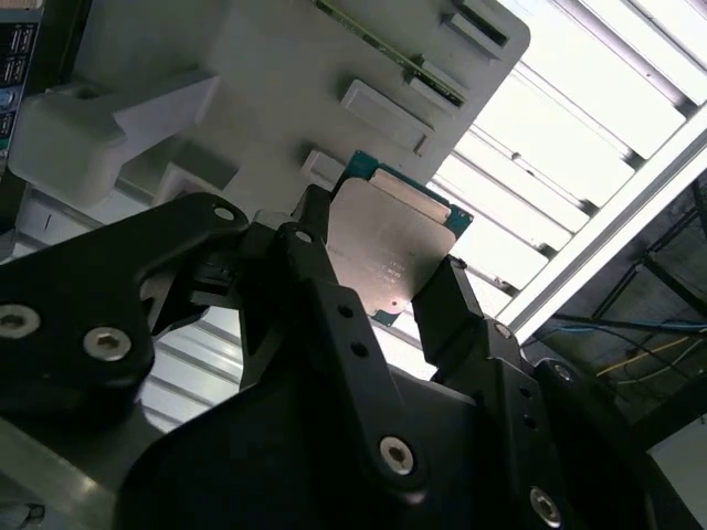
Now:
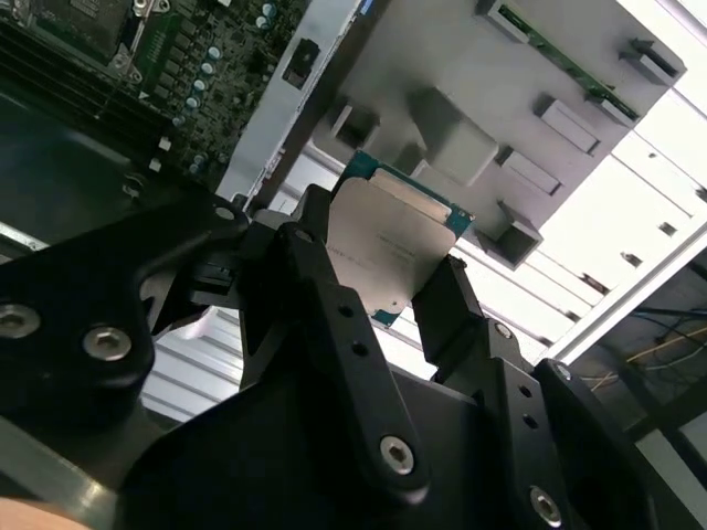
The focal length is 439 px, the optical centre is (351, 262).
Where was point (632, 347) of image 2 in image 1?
[601, 360]
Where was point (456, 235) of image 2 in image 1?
moved
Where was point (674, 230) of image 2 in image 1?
[555, 252]
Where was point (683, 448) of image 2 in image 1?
hidden
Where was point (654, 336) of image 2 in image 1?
[624, 350]
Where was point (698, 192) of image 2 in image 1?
[580, 206]
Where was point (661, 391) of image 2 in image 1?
[633, 407]
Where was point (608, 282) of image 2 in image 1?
hidden
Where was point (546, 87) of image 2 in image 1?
[347, 64]
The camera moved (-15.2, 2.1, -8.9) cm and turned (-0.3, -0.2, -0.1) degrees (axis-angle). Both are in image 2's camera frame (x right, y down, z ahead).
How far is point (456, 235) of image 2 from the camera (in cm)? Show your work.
Match in image 1: it moved, so can't triangulate
Depth by eye ~ 14.2 cm
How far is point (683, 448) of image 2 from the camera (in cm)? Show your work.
Match in image 1: hidden, so can't triangulate
Depth by eye ~ 120.6 cm
